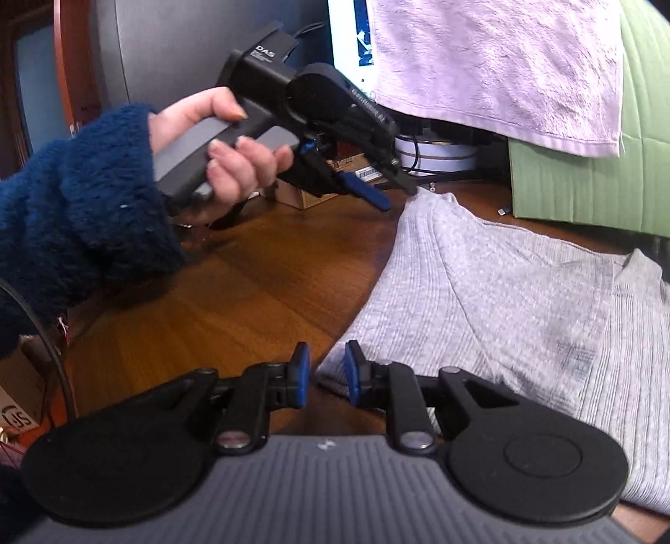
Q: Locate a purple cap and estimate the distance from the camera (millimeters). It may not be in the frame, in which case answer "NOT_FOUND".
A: NOT_FOUND
Q: The spot at pixel column 449, row 175 to the lilac towel at column 494, row 62, how far? It may not be in the frame, in which case answer "NOT_FOUND".
A: From the spot at pixel column 449, row 175 to the lilac towel at column 494, row 62 it is 176 millimeters.
Q: What distance is the lit monitor at column 349, row 37 from the camera at? It may not be in the frame, in which case answer "NOT_FOUND".
A: From the viewpoint of this photo, the lit monitor at column 349, row 37 is 348 millimeters away.
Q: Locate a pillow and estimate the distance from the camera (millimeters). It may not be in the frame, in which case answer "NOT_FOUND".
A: NOT_FOUND
Q: Could you tell me how far apart the spot at pixel column 67, row 225 and the spot at pixel column 340, row 297 really are?
A: Measured in 3D, the distance from the spot at pixel column 67, row 225 to the spot at pixel column 340, row 297 is 199 millimeters.
